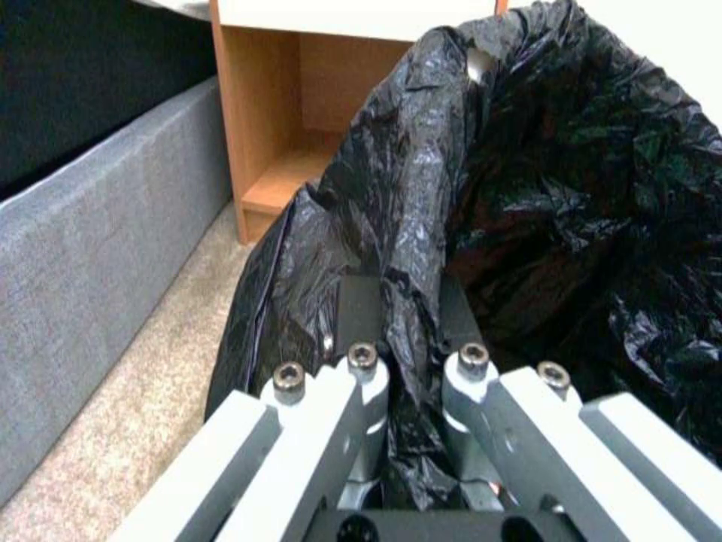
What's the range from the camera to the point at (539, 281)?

21.3 cm.

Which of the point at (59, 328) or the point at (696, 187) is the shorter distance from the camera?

The point at (696, 187).

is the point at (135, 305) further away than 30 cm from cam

Yes.

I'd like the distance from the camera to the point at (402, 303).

10.2 cm.

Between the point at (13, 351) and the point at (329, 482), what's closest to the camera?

The point at (329, 482).

